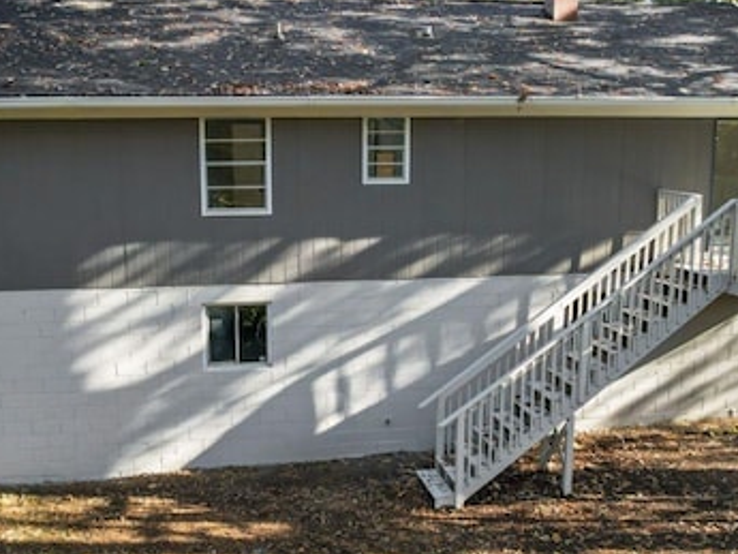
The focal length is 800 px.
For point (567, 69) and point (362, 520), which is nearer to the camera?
point (362, 520)

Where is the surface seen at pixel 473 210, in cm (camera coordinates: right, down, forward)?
(129, -82, 1000)

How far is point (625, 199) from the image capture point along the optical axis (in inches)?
408

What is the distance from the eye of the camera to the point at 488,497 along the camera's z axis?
8.97 metres

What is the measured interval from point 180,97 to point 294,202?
1.81 m

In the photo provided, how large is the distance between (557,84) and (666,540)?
5234 mm

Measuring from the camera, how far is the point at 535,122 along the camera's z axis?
10.0m

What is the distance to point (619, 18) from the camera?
40.9 ft

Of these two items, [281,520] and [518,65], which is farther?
[518,65]

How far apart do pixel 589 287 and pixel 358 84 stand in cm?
367

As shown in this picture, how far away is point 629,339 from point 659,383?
245 centimetres

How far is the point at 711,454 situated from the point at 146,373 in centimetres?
698

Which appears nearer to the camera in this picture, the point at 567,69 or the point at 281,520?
the point at 281,520

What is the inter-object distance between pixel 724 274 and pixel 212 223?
575 centimetres

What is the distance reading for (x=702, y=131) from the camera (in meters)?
10.4

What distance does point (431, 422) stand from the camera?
10.3 metres

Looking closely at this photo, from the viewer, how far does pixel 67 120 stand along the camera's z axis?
8.85 meters

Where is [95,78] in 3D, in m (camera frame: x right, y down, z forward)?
(-3.10, -2.25, 8.90)

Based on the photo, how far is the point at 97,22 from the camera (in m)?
10.6

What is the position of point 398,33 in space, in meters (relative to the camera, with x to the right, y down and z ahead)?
(0.40, -3.38, 11.12)

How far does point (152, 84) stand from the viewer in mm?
8876
